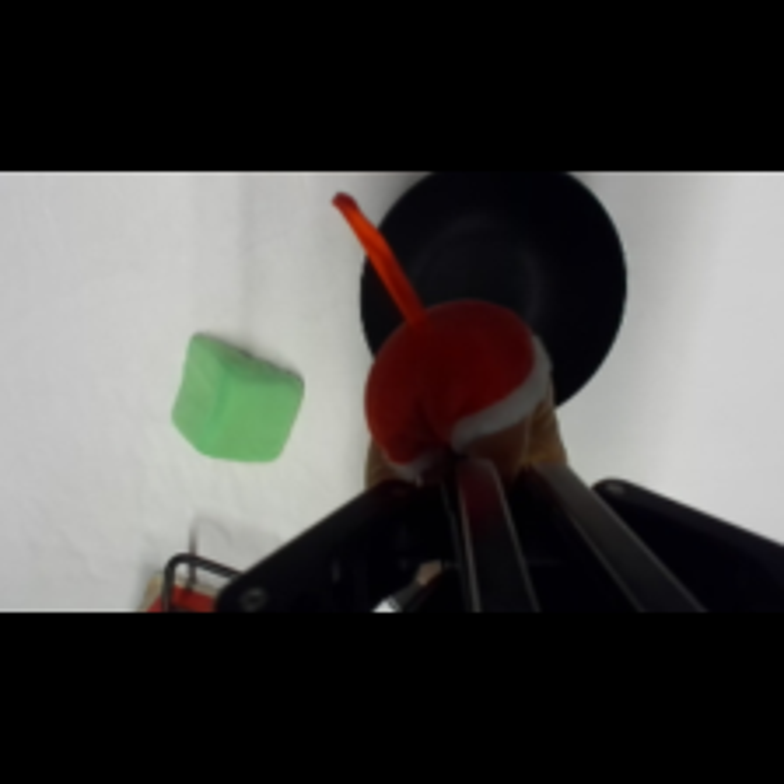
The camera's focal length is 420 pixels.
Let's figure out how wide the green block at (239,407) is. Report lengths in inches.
About 3.6 inches.
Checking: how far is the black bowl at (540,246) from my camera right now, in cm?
About 32.5 centimeters.
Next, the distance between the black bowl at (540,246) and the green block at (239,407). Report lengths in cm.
About 26.2 centimeters.
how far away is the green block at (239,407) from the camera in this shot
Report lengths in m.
About 0.324 meters.
